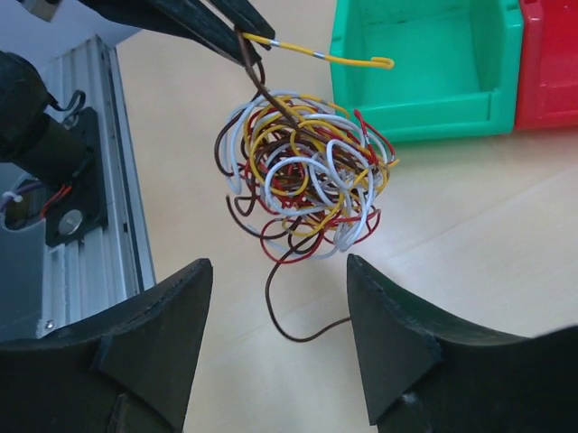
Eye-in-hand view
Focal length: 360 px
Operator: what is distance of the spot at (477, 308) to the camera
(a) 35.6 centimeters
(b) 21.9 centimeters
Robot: (b) 21.9 centimeters
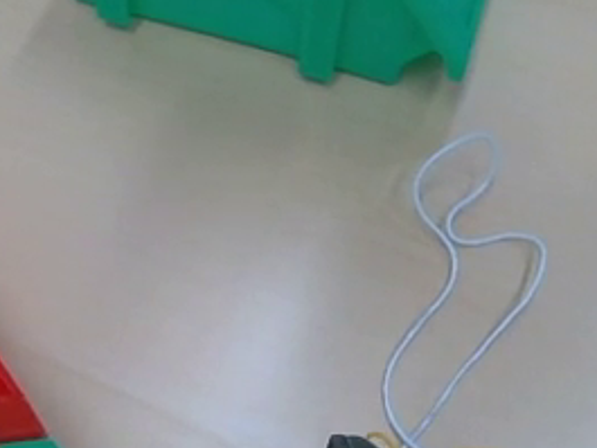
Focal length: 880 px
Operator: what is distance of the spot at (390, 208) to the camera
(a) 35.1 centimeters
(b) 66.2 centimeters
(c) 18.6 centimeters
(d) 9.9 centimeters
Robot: (a) 35.1 centimeters
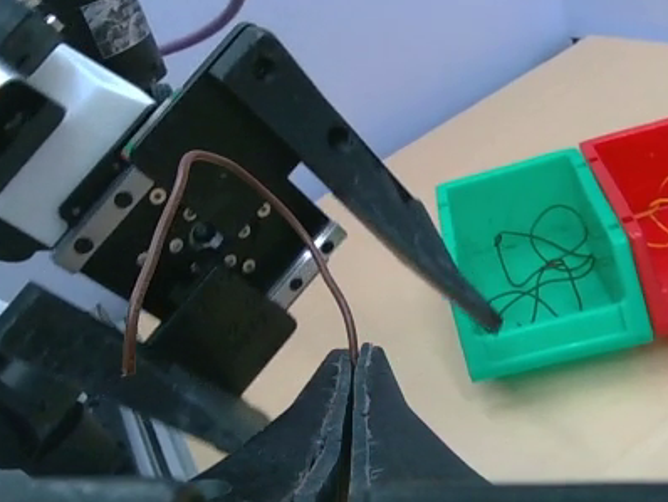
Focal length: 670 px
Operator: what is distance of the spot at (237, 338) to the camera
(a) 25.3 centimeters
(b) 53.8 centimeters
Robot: (a) 25.3 centimeters
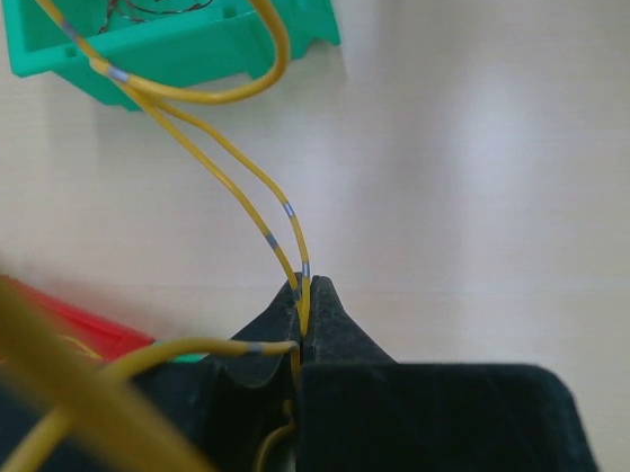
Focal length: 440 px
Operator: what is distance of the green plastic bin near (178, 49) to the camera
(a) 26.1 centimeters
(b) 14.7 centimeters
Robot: (a) 26.1 centimeters
